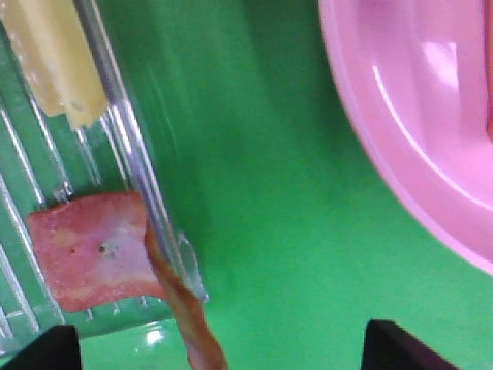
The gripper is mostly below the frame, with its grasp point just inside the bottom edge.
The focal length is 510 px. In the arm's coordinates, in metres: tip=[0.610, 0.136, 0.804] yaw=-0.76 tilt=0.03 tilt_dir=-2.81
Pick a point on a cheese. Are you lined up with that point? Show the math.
Cheese: pixel (42, 28)
Going straight down, the gripper lands at: (218, 359)
Error right in the picture ≈ -0.034 m
Error up in the picture ≈ 0.072 m
Picture right, in the arm's axes = (cos(yaw), sin(yaw)) = (cos(-0.76), sin(-0.76)) = (0.725, -0.689)
Picture up, in the arm's axes = (-sin(yaw), cos(yaw)) = (0.689, 0.725)
Move = error right * picture right + error up * picture up = -0.034 * (0.725, -0.689) + 0.072 * (0.689, 0.725) = (0.025, 0.076) m
Target = tip + move = (0.610, 0.136) + (0.025, 0.076) = (0.635, 0.212) m
Length of the move = sqrt(0.025^2 + 0.076^2) = 0.080 m
Lined up (within 0.02 m)? 0.080 >= 0.02, so no
